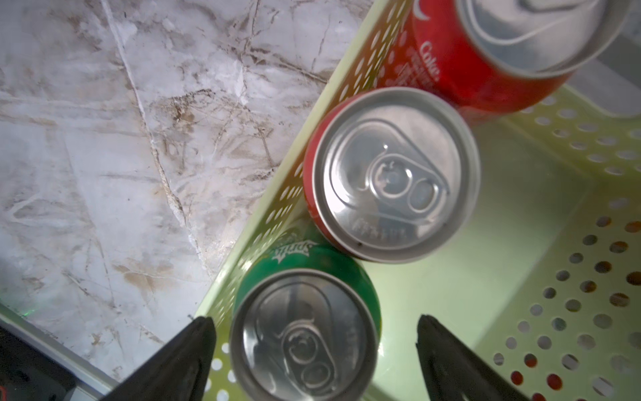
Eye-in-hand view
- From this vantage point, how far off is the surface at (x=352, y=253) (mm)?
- The surface at (x=352, y=253) sits about 80 mm away.
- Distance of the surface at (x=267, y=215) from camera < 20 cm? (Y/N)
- Y
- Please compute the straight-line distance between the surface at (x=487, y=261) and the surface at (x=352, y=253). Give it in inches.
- Best guess: 6.7 in.
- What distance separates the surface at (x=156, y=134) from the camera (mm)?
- The camera is 201 mm from the surface at (x=156, y=134).
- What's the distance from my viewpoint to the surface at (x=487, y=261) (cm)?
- I'd say 18.7 cm.
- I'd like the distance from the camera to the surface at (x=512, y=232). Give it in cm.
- Approximately 18.4 cm.
